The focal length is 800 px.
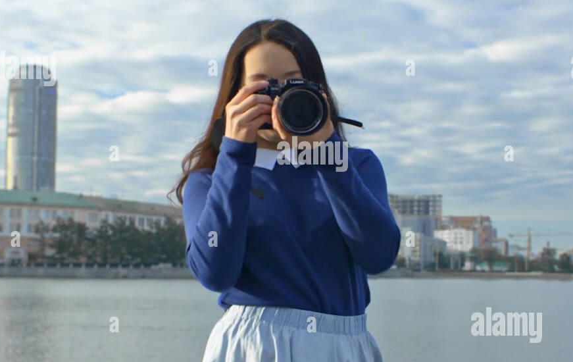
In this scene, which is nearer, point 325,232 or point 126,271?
point 325,232

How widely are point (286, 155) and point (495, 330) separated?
28573mm

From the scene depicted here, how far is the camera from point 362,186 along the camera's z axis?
56.1 inches

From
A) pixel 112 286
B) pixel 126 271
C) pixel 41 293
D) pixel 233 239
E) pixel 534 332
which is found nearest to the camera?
pixel 233 239

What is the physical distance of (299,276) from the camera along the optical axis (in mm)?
1420

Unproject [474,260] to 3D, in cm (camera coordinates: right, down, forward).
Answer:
(1662, 706, 6996)

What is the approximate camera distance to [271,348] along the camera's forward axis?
4.55 ft

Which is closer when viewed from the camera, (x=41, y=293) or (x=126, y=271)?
(x=41, y=293)

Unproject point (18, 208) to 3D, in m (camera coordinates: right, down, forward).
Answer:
(-25.04, 2.61, 75.34)

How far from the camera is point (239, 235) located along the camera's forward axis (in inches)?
55.2

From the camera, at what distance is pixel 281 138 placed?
151 centimetres

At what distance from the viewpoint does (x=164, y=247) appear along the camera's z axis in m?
70.4

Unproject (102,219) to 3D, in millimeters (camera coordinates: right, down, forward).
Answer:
(-17845, 3731, 77980)

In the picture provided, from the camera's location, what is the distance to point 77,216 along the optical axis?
7995 centimetres

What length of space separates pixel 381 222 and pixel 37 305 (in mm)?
38017

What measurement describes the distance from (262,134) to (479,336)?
24.6 meters

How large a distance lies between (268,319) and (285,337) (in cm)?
5

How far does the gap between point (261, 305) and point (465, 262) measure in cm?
7448

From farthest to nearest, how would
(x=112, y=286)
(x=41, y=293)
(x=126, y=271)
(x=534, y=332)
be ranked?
(x=126, y=271) → (x=112, y=286) → (x=41, y=293) → (x=534, y=332)

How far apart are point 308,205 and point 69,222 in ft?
235

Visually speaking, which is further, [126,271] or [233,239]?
[126,271]

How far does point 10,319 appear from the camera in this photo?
29.0 metres

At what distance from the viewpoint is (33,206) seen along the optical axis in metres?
76.4
